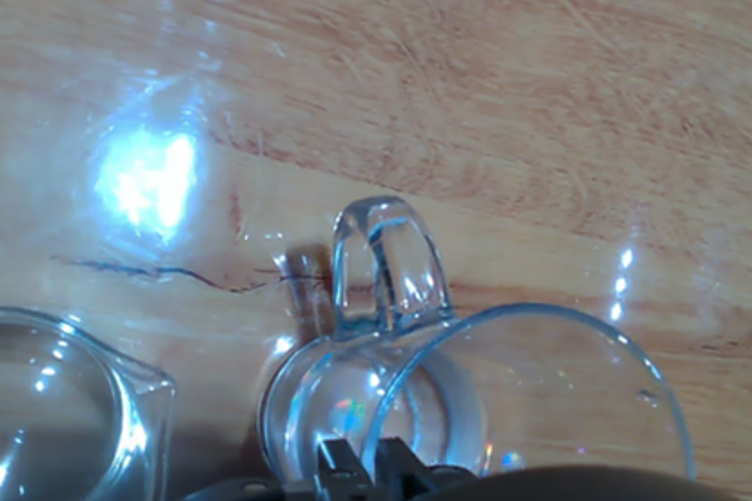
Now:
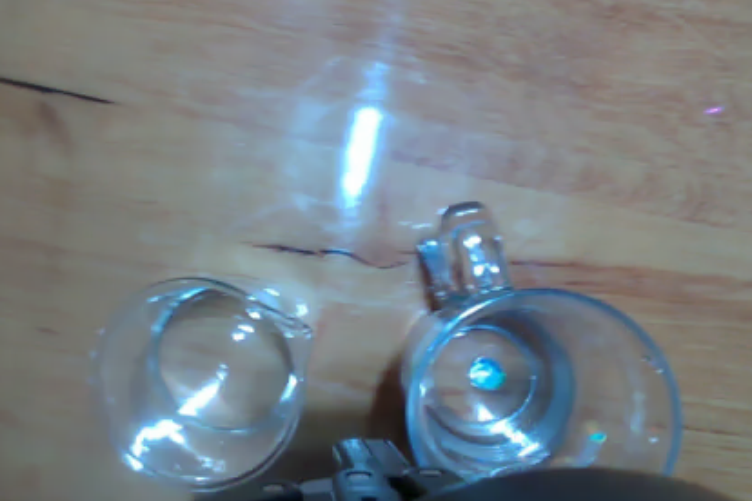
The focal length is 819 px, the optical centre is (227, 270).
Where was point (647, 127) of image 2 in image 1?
[533, 124]
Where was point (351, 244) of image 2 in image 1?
[195, 260]
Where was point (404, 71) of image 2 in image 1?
[259, 40]
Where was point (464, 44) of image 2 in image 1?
[330, 11]
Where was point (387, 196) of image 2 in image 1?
[240, 199]
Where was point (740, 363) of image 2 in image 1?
[632, 397]
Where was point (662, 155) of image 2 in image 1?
[548, 157]
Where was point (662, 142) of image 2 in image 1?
[548, 142]
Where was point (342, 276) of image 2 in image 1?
[182, 303]
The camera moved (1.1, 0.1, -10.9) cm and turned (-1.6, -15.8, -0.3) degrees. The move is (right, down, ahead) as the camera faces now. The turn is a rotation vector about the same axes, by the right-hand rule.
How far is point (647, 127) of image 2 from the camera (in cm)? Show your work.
In image 1: (533, 124)
Lens distortion: small
Corrected for the turn = (533, 124) rotated by (1.6, 15.8, 0.3) degrees = (832, 77)
Parallax in x = 832 - 647 = 185 px
Pixels from centre = 832 - 227 = 605 px
Depth = (focal length * move right - pixels from centre * move ahead) / parallax = (819 * 1.1 - 605 * (-10.9)) / 185 = (900.9 - (-6594.5)) / 185 = 7495.4 / 185 = 40.5 cm
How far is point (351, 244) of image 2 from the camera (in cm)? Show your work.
In image 1: (195, 260)
Lens distortion: small
Corrected for the turn = (195, 260) rotated by (1.6, 15.8, 0.3) degrees = (425, 237)
Parallax in x = 425 - 351 = 74 px
Pixels from centre = 425 - 227 = 198 px
Depth = (focal length * move right - pixels from centre * move ahead) / parallax = (819 * 1.1 - 198 * (-10.9)) / 74 = (900.9 - (-2158.2)) / 74 = 3059.1 / 74 = 41.3 cm
